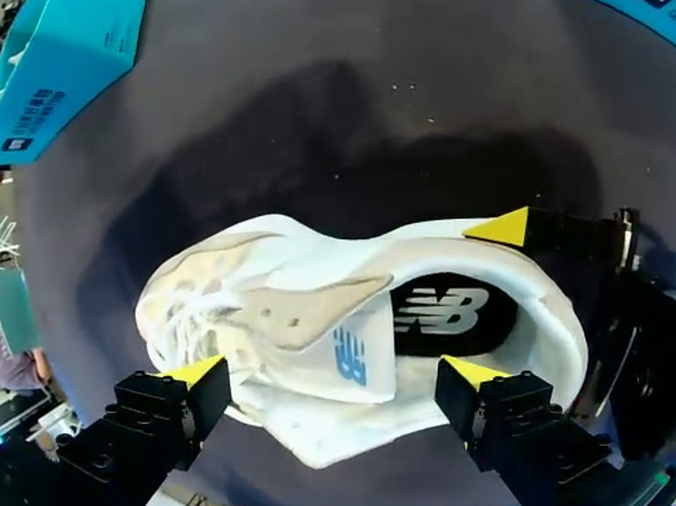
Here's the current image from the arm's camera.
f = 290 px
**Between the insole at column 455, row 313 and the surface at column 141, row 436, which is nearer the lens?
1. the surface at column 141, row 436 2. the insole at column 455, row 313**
1

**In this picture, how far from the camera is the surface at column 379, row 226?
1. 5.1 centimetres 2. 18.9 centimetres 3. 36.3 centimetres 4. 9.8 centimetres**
2

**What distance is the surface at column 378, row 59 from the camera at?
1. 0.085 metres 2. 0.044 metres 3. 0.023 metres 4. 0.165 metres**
4

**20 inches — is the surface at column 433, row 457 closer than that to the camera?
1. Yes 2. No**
1

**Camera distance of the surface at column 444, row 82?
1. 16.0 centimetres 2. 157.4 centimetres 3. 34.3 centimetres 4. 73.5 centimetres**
1

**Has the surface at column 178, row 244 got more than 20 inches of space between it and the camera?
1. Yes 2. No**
2

